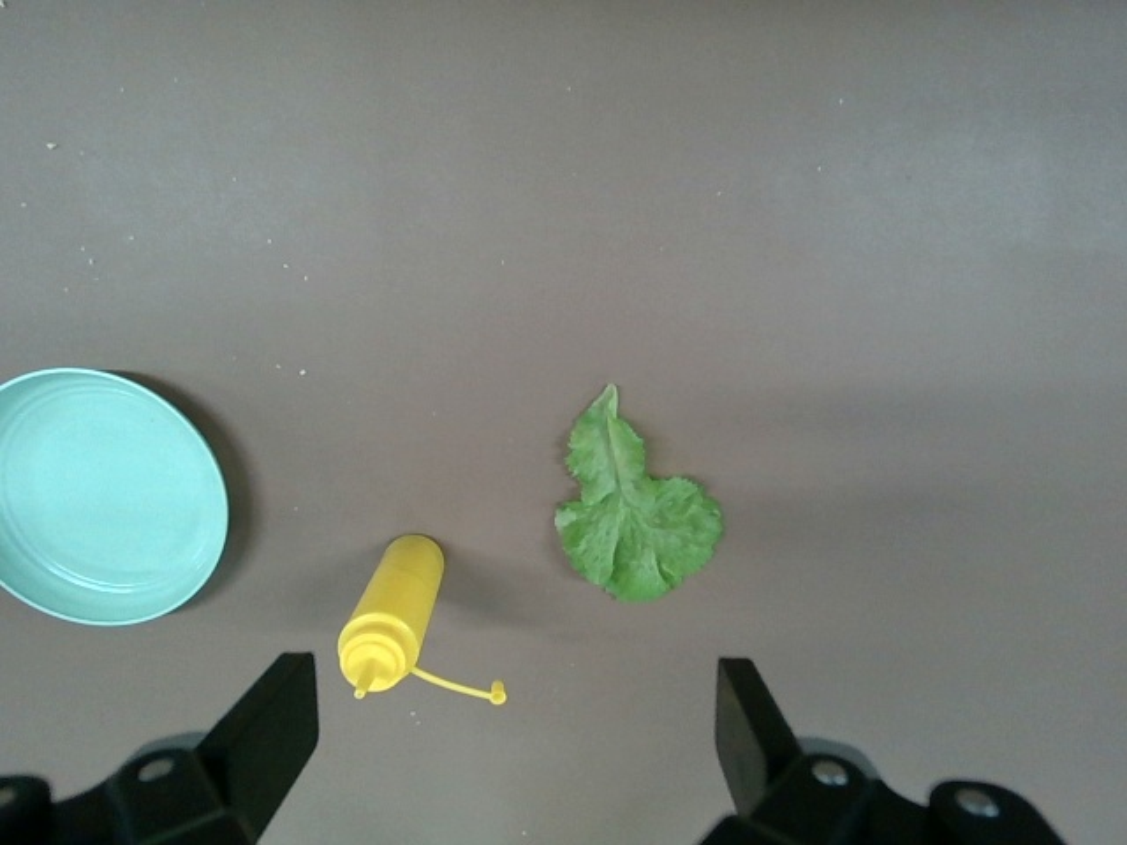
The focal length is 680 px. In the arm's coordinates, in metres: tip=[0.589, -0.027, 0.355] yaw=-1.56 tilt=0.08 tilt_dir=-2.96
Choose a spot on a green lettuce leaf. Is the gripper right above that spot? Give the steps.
Green lettuce leaf: pixel (640, 532)
Where the gripper would land: (542, 414)
Error right in the picture ≈ 0.073 m
Error up in the picture ≈ -0.093 m
Picture right, in the arm's axes = (cos(yaw), sin(yaw)) = (cos(-1.56), sin(-1.56)) = (0.011, -1.000)
Picture up, in the arm's axes = (-sin(yaw), cos(yaw)) = (1.000, 0.011)
Move = error right · picture right + error up · picture up = 0.073 · (0.011, -1.000) + (-0.093) · (1.000, 0.011) = (-0.092, -0.074) m
New position = tip + move = (0.589, -0.027) + (-0.092, -0.074) = (0.497, -0.101) m
Distance to move = √((-0.092)² + (-0.074)²) = 0.118 m
Lined up (within 0.02 m)? 0.118 ≥ 0.02, so no
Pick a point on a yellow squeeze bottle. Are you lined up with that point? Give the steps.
Yellow squeeze bottle: pixel (381, 638)
Where the gripper would land: (542, 414)
Error right in the picture ≈ -0.089 m
Error up in the picture ≈ -0.096 m
Picture right, in the arm's axes = (cos(yaw), sin(yaw)) = (cos(-1.56), sin(-1.56)) = (0.011, -1.000)
Picture up, in the arm's axes = (-sin(yaw), cos(yaw)) = (1.000, 0.011)
Move = error right · picture right + error up · picture up = -0.089 · (0.011, -1.000) + (-0.096) · (1.000, 0.011) = (-0.097, 0.088) m
New position = tip + move = (0.589, -0.027) + (-0.097, 0.088) = (0.492, 0.061) m
Distance to move = √((-0.097)² + 0.088²) = 0.131 m
Lined up (within 0.02 m)? 0.131 ≥ 0.02, so no
